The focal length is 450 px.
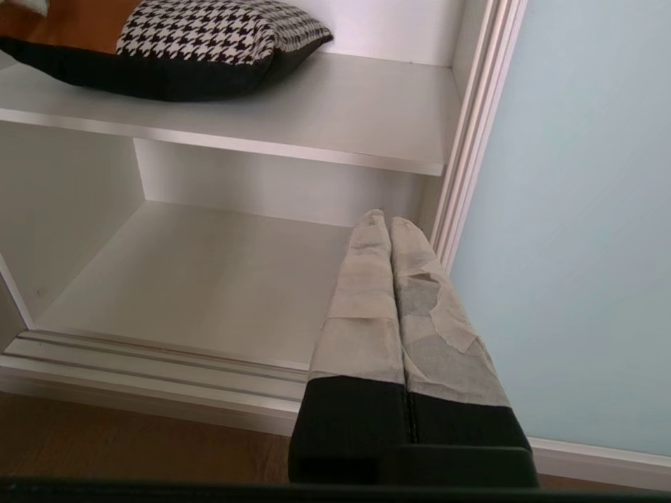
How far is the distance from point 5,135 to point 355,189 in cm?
73.0

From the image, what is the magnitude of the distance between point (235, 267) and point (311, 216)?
26.9cm

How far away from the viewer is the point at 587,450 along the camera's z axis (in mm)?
738

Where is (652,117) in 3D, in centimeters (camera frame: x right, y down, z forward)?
(30.1, -12.8, 42.0)

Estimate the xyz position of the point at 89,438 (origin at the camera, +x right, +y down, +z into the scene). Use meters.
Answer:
(-0.444, 0.335, 0.805)

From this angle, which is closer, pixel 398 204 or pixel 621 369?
pixel 621 369

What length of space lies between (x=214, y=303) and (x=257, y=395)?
0.811 feet

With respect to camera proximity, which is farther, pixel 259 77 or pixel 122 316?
pixel 122 316

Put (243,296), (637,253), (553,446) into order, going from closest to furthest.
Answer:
(637,253), (553,446), (243,296)

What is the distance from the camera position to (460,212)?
493mm

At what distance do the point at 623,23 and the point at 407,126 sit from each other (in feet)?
1.03

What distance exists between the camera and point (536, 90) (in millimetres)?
421

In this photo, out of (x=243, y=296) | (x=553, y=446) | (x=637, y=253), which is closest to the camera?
(x=637, y=253)

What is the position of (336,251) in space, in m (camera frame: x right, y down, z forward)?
(0.000, 0.000, 1.137)

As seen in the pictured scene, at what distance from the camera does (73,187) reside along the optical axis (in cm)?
95.3

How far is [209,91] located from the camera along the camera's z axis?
62.3cm

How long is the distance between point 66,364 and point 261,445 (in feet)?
1.30

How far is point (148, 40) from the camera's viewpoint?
60.1 cm

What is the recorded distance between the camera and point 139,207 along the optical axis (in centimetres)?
121.9

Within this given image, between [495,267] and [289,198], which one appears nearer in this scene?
[495,267]

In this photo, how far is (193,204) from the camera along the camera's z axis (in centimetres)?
125.0

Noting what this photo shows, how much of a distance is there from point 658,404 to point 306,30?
0.82 m

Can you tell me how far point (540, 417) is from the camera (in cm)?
70.8
